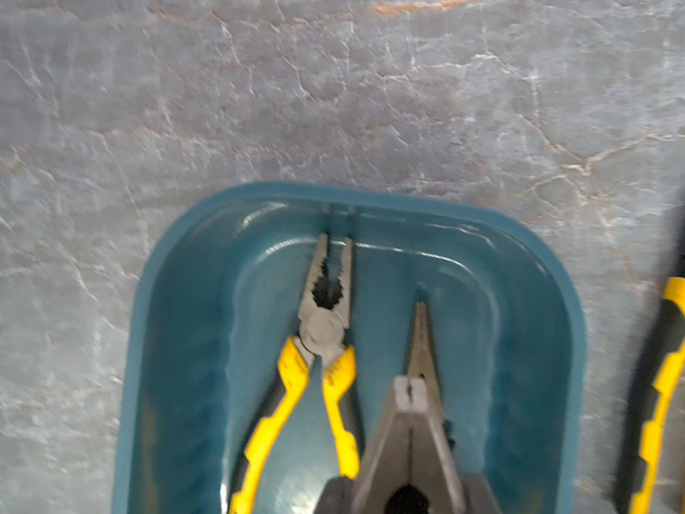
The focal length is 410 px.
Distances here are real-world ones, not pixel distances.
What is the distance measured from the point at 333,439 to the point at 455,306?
9.0 centimetres

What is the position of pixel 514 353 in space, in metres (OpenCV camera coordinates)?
(0.086, 0.045, 0.192)

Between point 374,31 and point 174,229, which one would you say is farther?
point 374,31

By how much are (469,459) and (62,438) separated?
21.1cm

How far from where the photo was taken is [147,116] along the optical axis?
0.730 feet

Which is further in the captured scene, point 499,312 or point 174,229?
point 499,312

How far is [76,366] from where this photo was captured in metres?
0.226

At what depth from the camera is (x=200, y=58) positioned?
220 mm

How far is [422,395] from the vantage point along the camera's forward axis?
0.069 metres

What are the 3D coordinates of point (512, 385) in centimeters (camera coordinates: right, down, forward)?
(8.4, 6.0, 19.2)

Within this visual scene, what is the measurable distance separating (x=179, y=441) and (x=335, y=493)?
134 mm

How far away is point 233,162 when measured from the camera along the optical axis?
8.63 inches

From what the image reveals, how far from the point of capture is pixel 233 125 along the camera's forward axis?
219 mm

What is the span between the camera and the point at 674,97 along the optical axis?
7.92 inches

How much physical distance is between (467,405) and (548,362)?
6.1 centimetres

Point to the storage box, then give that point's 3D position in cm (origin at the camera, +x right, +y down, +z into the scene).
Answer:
(182, 382), at (-6.5, 4.9, 17.9)

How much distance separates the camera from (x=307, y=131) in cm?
21.6
